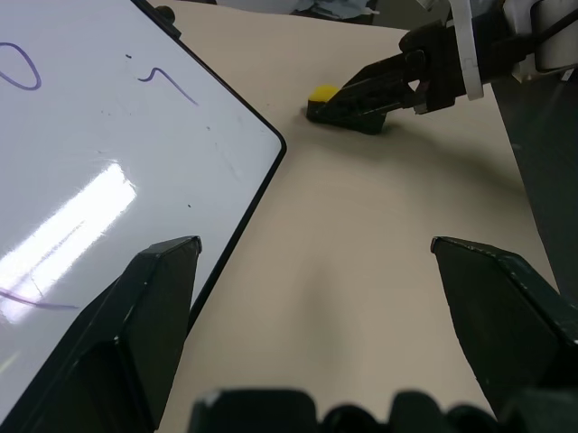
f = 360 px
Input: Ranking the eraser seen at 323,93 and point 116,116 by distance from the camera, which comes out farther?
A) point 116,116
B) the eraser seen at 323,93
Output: B
